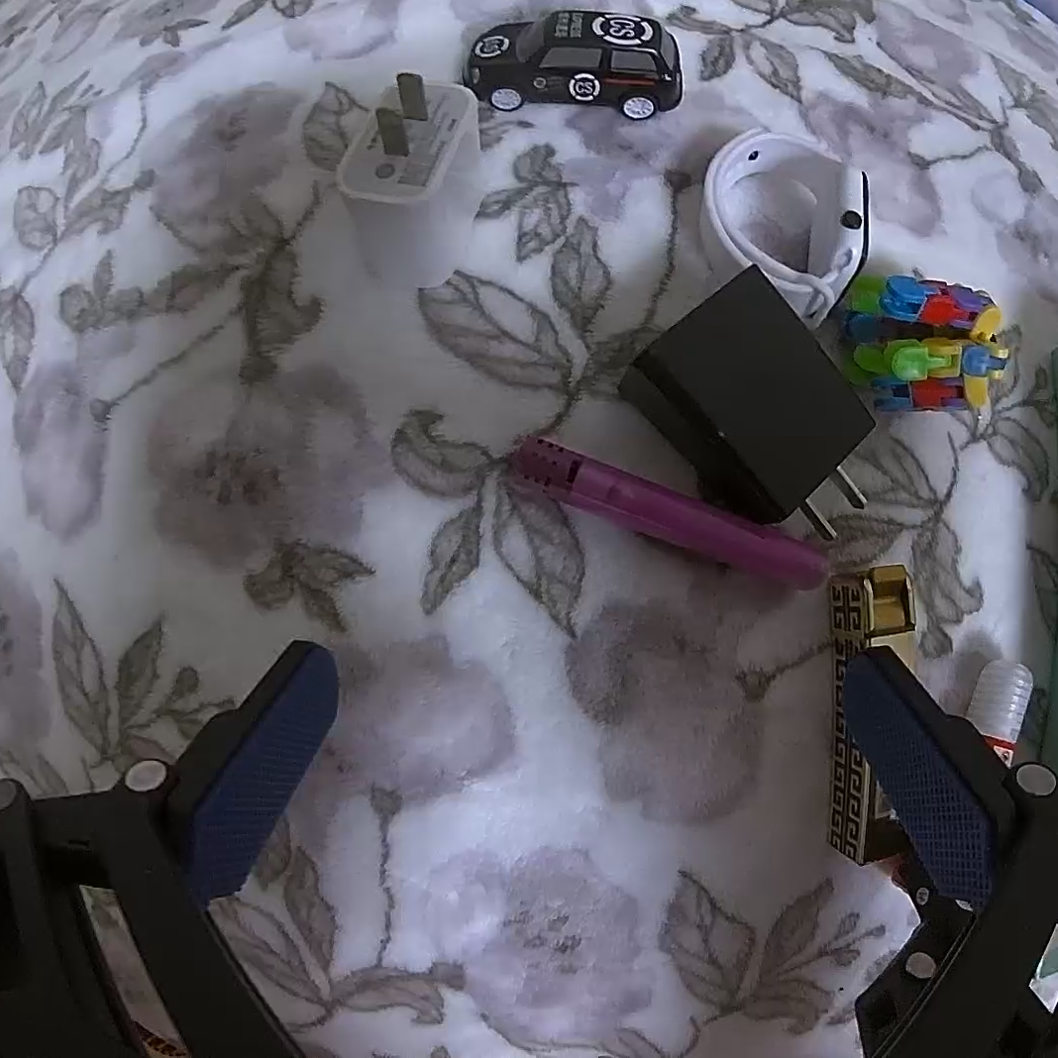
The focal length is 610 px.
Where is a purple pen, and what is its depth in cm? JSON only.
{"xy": [665, 509], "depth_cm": 13.9}
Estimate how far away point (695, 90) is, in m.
0.183
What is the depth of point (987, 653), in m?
0.154
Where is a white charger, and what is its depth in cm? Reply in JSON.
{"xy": [412, 187], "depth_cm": 12.4}
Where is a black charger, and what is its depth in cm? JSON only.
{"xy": [749, 390], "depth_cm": 13.4}
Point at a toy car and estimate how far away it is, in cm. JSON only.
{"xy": [576, 63], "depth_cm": 16.0}
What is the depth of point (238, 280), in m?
0.157
